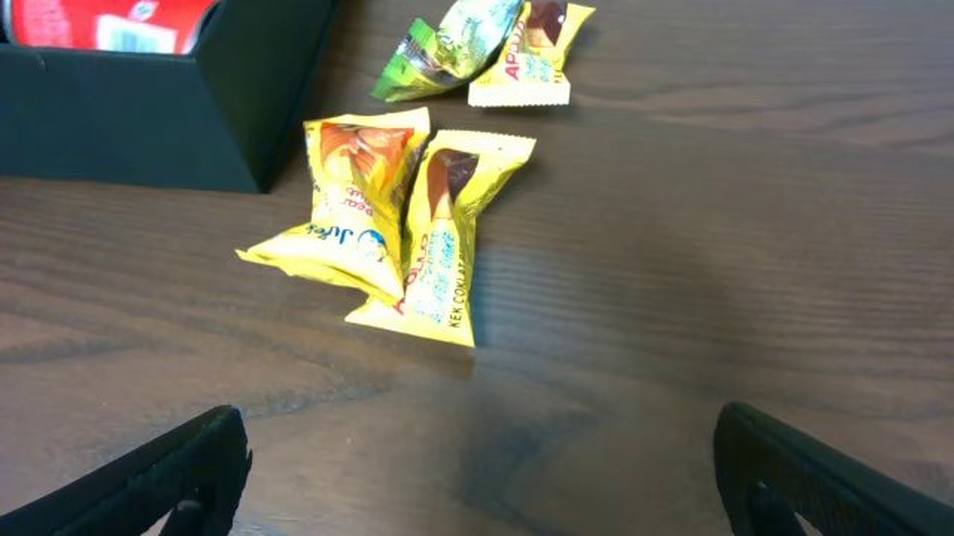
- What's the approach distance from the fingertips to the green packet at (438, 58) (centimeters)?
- The green packet at (438, 58): 20.8cm.
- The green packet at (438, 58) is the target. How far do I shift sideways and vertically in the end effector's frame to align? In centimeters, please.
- The sideways and vertical offset from the gripper's axis to the green packet at (438, 58) is 1.9cm to the left and 6.5cm up.
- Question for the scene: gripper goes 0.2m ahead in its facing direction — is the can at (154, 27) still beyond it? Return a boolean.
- false
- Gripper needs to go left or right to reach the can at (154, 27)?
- Left, no doubt.
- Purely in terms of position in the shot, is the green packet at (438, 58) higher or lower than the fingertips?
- The green packet at (438, 58) is higher in the shot.
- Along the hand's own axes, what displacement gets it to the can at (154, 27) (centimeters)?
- Measured from the fingertips in the tool frame, the can at (154, 27) lies 13.0cm to the left, 7.9cm up and 14.3cm forward.
